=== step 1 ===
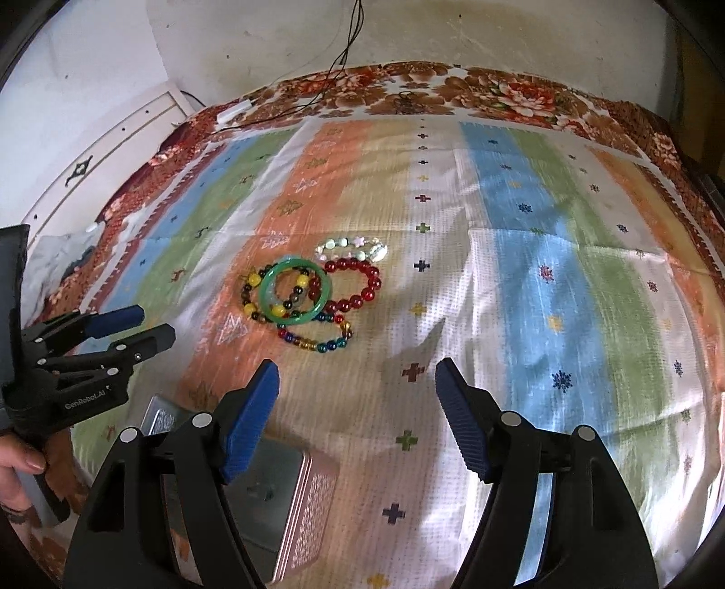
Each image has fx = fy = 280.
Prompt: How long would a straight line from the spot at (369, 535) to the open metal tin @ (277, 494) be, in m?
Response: The distance is about 0.082 meters.

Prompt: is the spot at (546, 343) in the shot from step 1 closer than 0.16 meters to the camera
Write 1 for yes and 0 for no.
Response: 0

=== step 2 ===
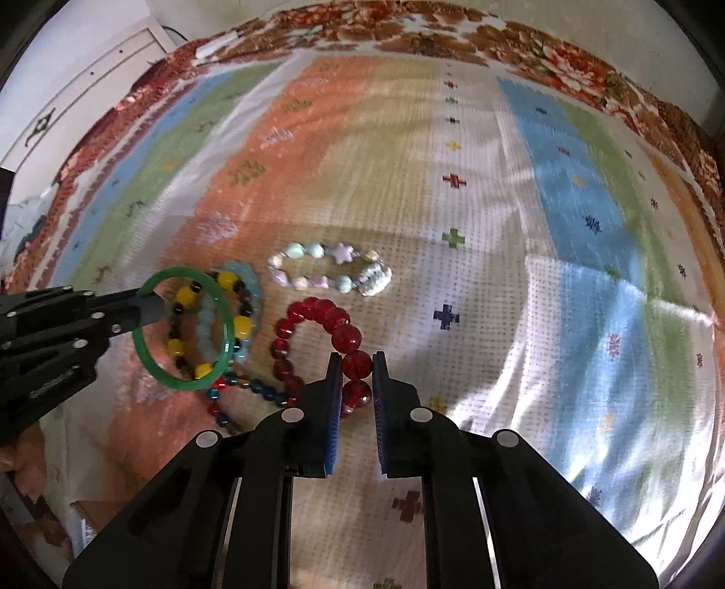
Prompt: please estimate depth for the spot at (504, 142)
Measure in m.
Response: It's 0.235 meters away.

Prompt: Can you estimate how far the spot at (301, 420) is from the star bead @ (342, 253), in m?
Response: About 0.126 meters apart.

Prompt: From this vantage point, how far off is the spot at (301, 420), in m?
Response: Estimated at 0.072 meters.

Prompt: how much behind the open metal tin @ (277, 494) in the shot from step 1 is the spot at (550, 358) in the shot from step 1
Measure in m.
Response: That's about 0.091 meters.

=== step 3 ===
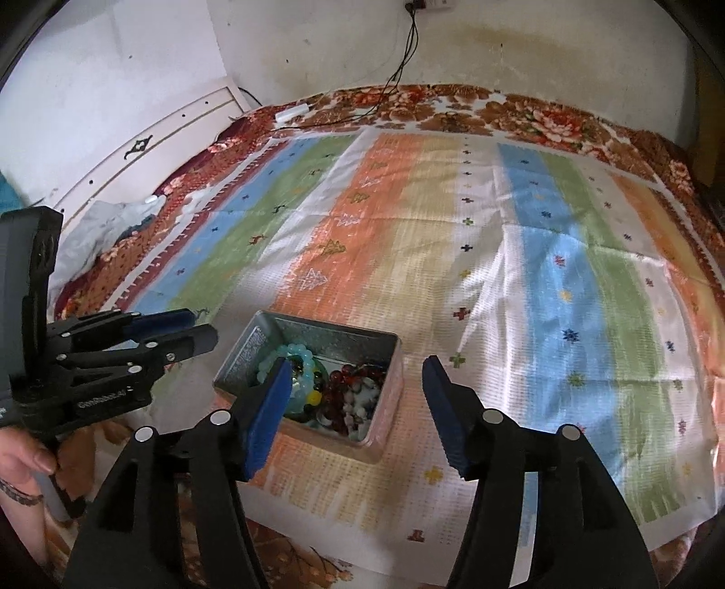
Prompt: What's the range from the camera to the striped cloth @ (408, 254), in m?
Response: 0.369 meters.

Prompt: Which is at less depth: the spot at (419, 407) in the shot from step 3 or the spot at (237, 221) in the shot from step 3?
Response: Going with the spot at (419, 407) in the shot from step 3.

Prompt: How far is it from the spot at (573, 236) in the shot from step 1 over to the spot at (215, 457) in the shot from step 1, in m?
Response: Approximately 0.399 meters.

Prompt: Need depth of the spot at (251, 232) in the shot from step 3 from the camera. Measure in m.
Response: Maybe 0.461 meters.

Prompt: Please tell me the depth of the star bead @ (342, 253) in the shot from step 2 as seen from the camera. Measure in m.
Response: I'd say 0.181 meters.

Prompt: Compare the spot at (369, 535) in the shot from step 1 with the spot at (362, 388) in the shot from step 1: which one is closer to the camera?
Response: Closer: the spot at (369, 535) in the shot from step 1

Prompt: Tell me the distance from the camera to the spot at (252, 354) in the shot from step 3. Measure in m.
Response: Looks like 0.251 meters.

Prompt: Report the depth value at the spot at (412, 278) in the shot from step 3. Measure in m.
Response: It's 0.342 meters away.

